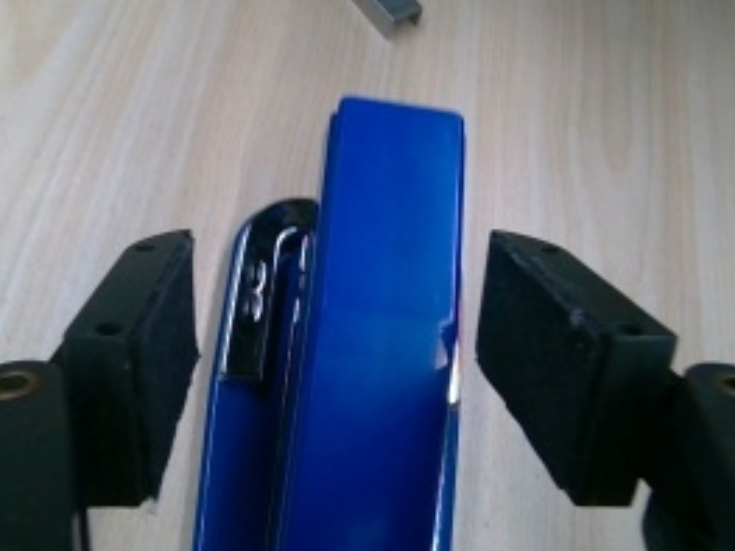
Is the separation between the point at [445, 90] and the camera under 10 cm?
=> No.
